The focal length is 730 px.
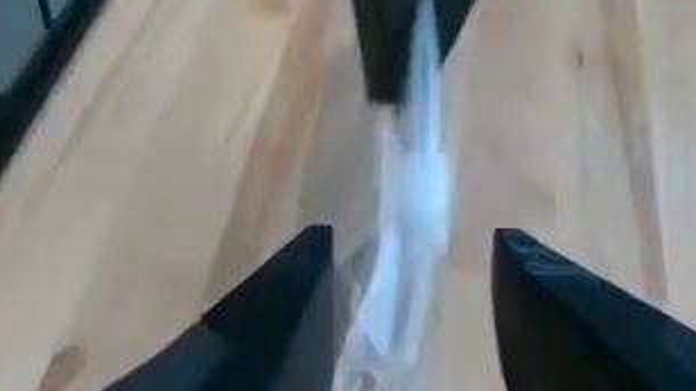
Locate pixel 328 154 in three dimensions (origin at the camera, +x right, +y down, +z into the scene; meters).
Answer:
(-0.008, -0.018, 0.318)

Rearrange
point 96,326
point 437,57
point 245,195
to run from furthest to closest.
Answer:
1. point 245,195
2. point 96,326
3. point 437,57

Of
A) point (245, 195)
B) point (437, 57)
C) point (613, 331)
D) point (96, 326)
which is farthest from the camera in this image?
point (245, 195)

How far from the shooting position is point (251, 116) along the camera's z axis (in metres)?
0.328

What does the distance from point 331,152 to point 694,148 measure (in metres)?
0.166

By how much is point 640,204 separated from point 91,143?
23.6 centimetres

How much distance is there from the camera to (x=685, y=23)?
381 millimetres

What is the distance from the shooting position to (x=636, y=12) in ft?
1.262

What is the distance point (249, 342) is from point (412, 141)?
7.4 cm

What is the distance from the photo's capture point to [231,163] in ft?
1.023

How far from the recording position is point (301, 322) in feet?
0.251

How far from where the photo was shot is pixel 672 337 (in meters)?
0.072

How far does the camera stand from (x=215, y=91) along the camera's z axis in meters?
0.335

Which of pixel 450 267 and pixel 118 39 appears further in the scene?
pixel 118 39

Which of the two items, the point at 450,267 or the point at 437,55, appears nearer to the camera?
the point at 437,55

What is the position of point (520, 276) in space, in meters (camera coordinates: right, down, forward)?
(0.021, 0.010, 0.091)

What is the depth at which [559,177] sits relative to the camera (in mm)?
318

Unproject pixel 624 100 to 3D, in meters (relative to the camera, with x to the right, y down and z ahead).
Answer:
(0.133, -0.046, 0.347)

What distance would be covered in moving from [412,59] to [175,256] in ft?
0.574

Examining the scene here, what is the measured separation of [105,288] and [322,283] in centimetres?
21.0

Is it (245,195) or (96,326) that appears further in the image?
(245,195)

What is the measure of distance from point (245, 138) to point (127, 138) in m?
0.051

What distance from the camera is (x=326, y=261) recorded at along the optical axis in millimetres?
94
